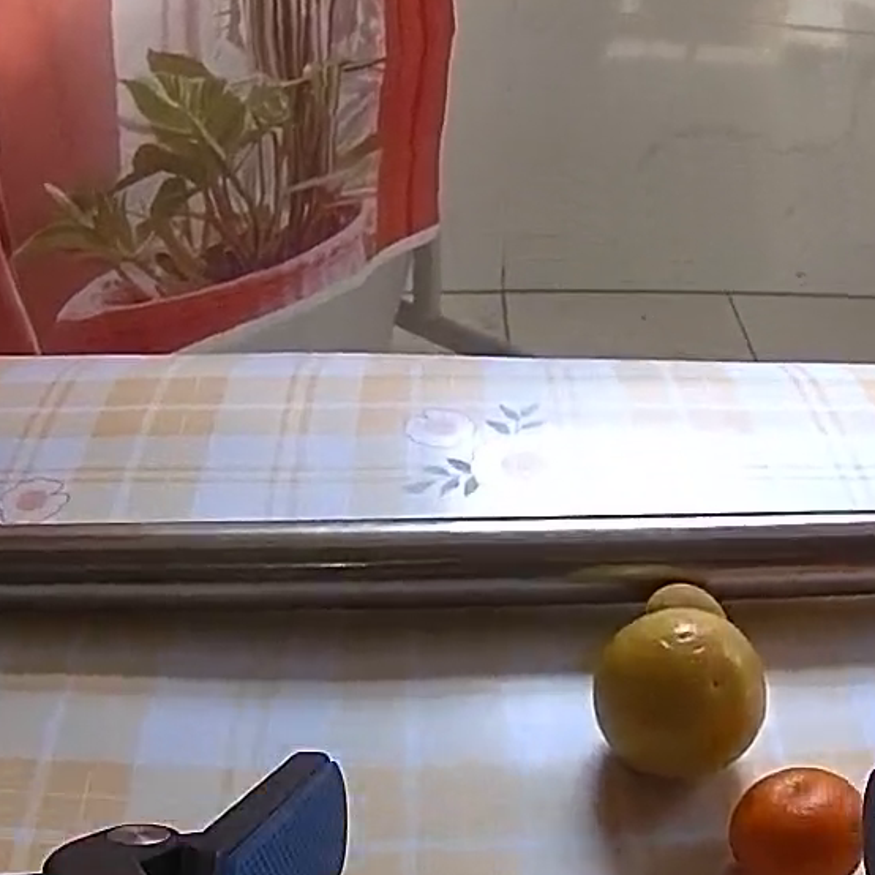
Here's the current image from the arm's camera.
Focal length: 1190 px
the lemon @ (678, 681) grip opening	4.5 centimeters
